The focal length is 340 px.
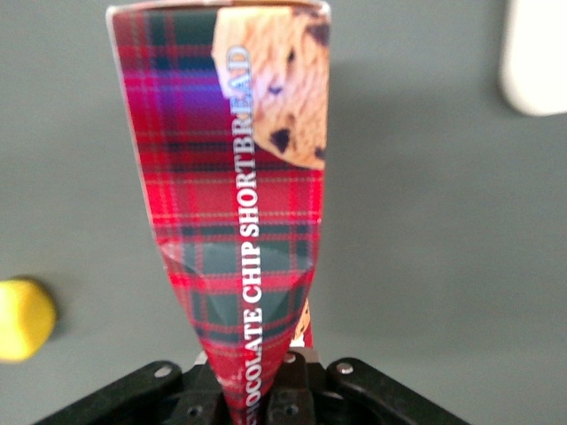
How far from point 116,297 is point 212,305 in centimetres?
26.5

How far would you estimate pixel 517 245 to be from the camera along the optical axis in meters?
0.273

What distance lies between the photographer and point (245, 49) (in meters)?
0.064

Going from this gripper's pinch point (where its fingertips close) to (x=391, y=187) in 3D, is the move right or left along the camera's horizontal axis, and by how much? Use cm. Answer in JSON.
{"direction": "right", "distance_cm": 9.0}

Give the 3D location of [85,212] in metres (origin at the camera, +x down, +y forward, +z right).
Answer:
(-0.003, 0.270, -0.158)

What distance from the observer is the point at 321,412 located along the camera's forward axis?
0.106 metres

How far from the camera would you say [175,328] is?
31.9 centimetres

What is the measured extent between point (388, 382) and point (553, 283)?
0.876ft

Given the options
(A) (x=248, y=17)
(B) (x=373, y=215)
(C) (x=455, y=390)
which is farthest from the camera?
(C) (x=455, y=390)

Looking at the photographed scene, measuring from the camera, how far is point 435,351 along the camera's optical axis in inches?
12.70

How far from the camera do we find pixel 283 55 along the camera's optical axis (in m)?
0.064

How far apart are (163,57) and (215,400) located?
8.1 cm

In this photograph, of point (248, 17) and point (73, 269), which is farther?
point (73, 269)

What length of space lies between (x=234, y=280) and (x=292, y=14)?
55mm

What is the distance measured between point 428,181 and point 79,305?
1.031 ft

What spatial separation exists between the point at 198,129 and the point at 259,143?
12mm

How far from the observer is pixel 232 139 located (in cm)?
6.9

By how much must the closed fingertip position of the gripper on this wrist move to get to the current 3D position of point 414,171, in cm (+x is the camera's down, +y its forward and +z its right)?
(-8.6, 8.5, 10.5)

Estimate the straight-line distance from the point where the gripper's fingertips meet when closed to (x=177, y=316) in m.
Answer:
0.178

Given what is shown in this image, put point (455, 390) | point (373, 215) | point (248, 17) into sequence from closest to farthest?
point (248, 17)
point (373, 215)
point (455, 390)

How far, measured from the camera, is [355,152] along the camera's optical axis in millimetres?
245

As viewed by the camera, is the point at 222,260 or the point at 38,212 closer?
the point at 222,260

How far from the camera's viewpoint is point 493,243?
0.894ft

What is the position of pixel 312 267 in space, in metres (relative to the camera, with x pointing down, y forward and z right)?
(0.012, 0.080, 0.006)

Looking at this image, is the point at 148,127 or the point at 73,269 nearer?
the point at 148,127

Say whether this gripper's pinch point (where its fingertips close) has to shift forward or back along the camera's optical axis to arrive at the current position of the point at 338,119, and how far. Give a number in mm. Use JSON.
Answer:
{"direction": "forward", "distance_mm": 72}

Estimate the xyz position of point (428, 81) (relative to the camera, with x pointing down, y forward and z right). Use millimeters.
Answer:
(-88, 222, 92)
